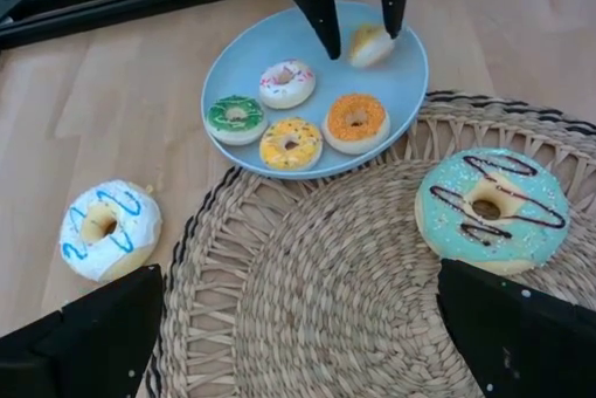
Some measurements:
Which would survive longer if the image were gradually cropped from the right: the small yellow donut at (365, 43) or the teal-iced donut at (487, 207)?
the small yellow donut

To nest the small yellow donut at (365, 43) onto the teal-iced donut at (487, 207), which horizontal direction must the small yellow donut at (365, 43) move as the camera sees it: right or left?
right

